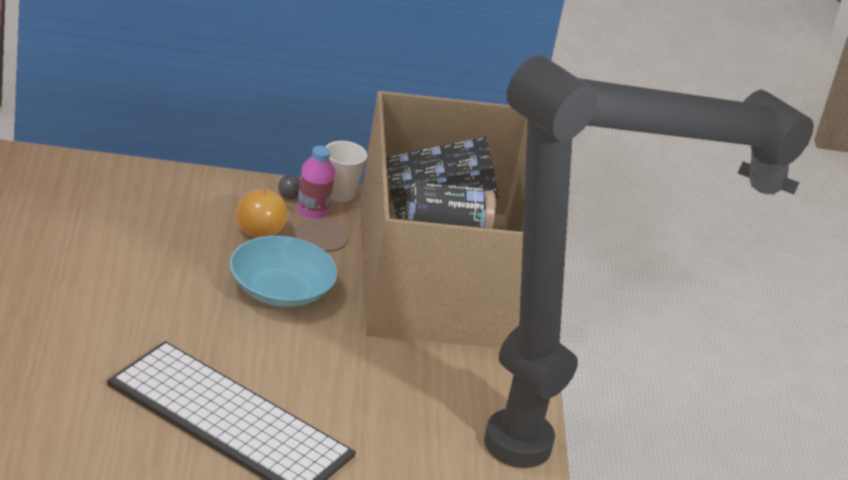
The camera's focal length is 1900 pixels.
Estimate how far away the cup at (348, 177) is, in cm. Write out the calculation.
Real size ≈ 9.9 cm
Endpoints: (345, 141), (351, 198)
Apparent size = √((351 − 345)² + (198 − 141)²) = 57 px
Distance = focal length × real size ÷ apparent size = 1900 × 9.9 ÷ 57 = 330.0 cm
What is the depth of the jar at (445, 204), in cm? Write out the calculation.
Real size ≈ 13.9 cm
Endpoints: (406, 200), (494, 209)
Apparent size = √((494 − 406)² + (209 − 200)²) = 88 px
Distance = focal length × real size ÷ apparent size = 1900 × 13.9 ÷ 88 = 300.1 cm
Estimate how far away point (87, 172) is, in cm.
322.8
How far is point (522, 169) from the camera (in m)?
3.19
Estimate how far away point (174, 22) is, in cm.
351.1
